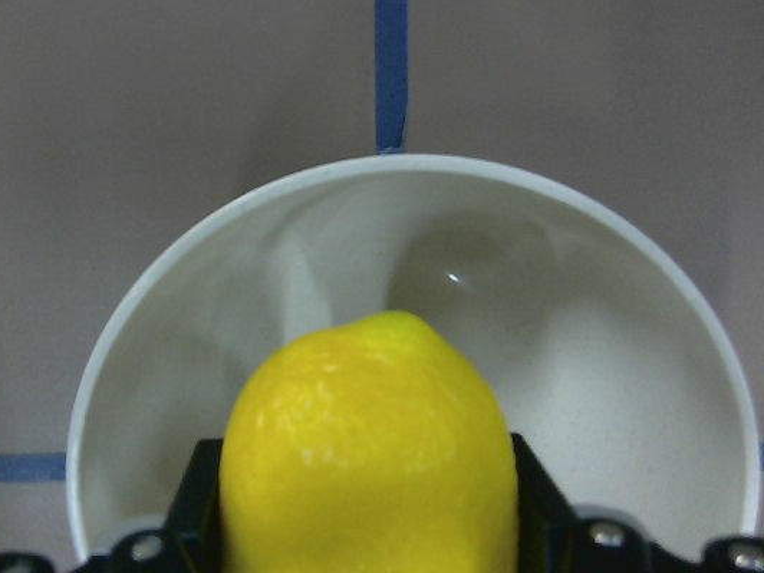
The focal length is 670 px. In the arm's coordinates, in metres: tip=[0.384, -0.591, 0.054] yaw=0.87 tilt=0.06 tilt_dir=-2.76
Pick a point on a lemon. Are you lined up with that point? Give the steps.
Lemon: pixel (369, 458)
Where the gripper would land: (356, 468)
Gap right in the picture ≈ 0.002 m
Gap up in the picture ≈ 0.013 m
Picture right, in the arm's axes = (cos(yaw), sin(yaw)) = (cos(0.87), sin(0.87)) = (0.645, 0.764)
Picture up, in the arm's axes = (-sin(yaw), cos(yaw)) = (-0.764, 0.645)
Move = gap right × picture right + gap up × picture up = 0.002 × (0.645, 0.764) + 0.013 × (-0.764, 0.645) = (-0.009, 0.010) m
Goal = tip + move = (0.384, -0.591) + (-0.009, 0.010) = (0.375, -0.581) m
Distance to move = √((-0.009)² + 0.010²) = 0.013 m
Lined up (within 0.02 m)? 0.013 < 0.02, so yes
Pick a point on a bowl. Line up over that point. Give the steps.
Bowl: pixel (286, 256)
Where the gripper would land: (356, 468)
Gap right in the picture ≈ -0.020 m
Gap up in the picture ≈ 0.045 m
Picture right, in the arm's axes = (cos(yaw), sin(yaw)) = (cos(0.87), sin(0.87)) = (0.645, 0.764)
Picture up, in the arm's axes = (-sin(yaw), cos(yaw)) = (-0.764, 0.645)
Move = gap right × picture right + gap up × picture up = -0.020 × (0.645, 0.764) + 0.045 × (-0.764, 0.645) = (-0.047, 0.014) m
Goal = tip + move = (0.384, -0.591) + (-0.047, 0.014) = (0.337, -0.577) m
Distance to move = √((-0.047)² + 0.014²) = 0.049 m
Lined up before moving (within 0.02 m)? 0.049 ≥ 0.02, so no
